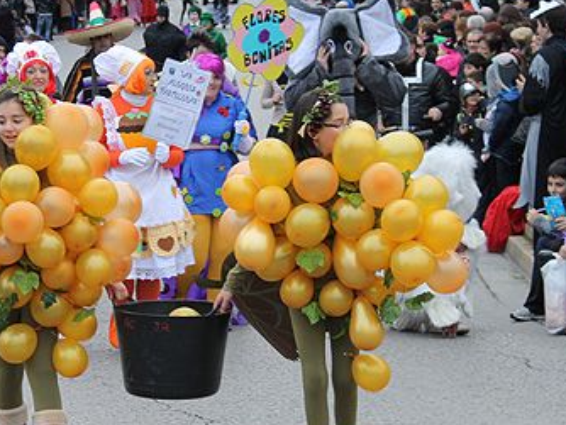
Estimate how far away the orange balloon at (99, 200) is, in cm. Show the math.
Edge pixels: (76, 197), (118, 197)
True size ≈ 17.0 cm
Apparent size = 118 - 76 = 42 px
Focal length ≈ 1710 px
Depth = focal length · true size / apparent size = 1710 · 17.0 / 42 = 692.1 cm
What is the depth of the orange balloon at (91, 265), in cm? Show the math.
Edge pixels: (93, 248), (94, 286)
True size ≈ 15.6 cm
Apparent size = √((94 - 93)² + (286 - 248)²) = 38 px
Depth = focal length · true size / apparent size = 1710 · 15.6 / 38 = 702.0 cm
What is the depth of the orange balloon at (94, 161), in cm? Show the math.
Edge pixels: (85, 142), (104, 176)
True size ≈ 16.4 cm
Apparent size = √((104 - 85)² + (176 - 142)²) = 39 px
Depth = focal length · true size / apparent size = 1710 · 16.4 / 39 = 719.1 cm
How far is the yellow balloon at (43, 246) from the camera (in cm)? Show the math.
Edge pixels: (31, 262), (62, 237)
True size ≈ 16.2 cm
Apparent size = √((62 - 31)² + (262 - 237)²) = 40 px
Depth = focal length · true size / apparent size = 1710 · 16.2 / 40 = 692.5 cm
